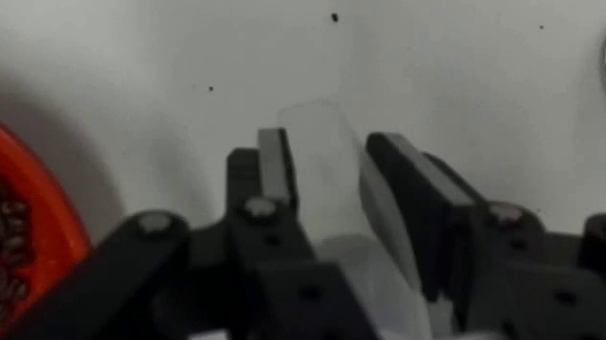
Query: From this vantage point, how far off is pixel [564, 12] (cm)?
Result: 28 cm
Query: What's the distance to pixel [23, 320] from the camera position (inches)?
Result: 4 in
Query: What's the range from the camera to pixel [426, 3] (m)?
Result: 0.27 m
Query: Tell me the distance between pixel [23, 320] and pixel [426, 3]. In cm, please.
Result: 21 cm
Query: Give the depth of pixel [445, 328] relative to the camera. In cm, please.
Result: 14 cm
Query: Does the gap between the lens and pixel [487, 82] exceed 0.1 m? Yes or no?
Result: yes
